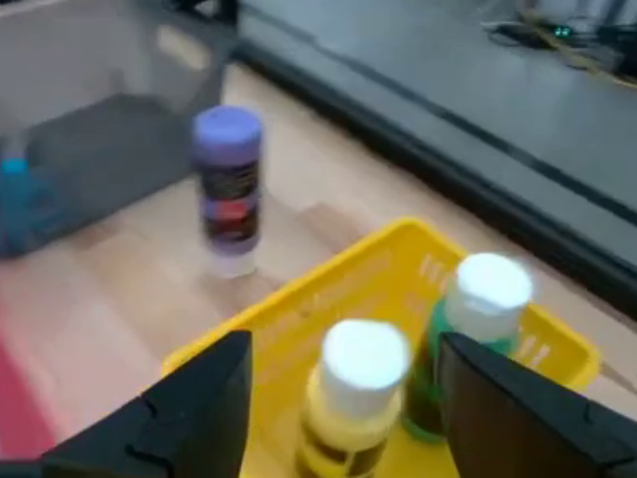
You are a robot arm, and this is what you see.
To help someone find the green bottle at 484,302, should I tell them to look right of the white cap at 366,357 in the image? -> Yes
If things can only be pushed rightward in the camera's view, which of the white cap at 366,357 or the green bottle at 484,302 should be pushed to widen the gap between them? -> The green bottle
